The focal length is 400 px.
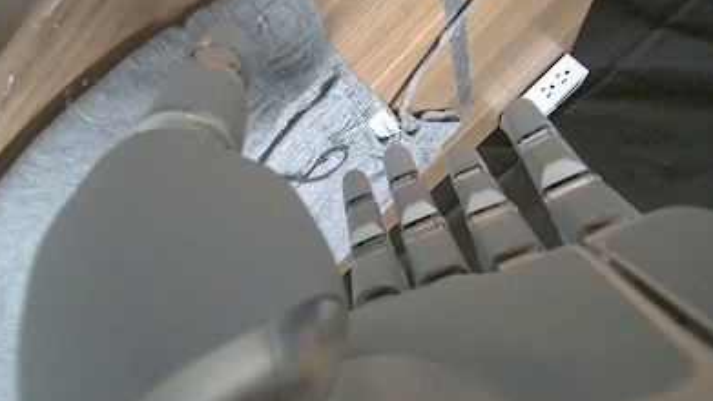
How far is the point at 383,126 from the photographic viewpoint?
0.341 meters

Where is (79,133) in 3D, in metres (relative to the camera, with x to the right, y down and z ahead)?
(-0.109, -0.024, 0.151)

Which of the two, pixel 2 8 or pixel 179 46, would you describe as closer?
pixel 2 8

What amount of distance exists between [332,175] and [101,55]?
229 millimetres

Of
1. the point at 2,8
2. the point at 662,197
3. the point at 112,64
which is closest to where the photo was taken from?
the point at 2,8

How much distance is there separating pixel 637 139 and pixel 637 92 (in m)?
0.074

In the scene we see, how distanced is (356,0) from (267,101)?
2.87 inches

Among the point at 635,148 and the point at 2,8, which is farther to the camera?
the point at 635,148

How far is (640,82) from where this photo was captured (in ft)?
2.290

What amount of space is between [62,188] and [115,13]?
0.074m

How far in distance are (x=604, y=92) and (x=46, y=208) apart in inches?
31.55

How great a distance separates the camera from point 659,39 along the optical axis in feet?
2.260

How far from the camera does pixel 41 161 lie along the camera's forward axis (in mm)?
150

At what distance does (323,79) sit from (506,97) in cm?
49.4

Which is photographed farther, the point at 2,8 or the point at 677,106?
the point at 677,106

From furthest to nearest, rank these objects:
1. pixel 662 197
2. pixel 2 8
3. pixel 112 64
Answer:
pixel 662 197 → pixel 112 64 → pixel 2 8

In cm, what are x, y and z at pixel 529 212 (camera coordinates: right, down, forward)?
(30.2, 1.8, 73.6)

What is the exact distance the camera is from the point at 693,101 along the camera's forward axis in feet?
2.198

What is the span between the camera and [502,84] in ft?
1.896

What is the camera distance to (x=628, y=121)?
701 mm

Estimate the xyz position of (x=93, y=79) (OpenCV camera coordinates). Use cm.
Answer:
(-10.3, -4.4, 15.0)

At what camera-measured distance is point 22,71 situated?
0.427 feet

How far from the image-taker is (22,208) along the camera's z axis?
0.517 ft
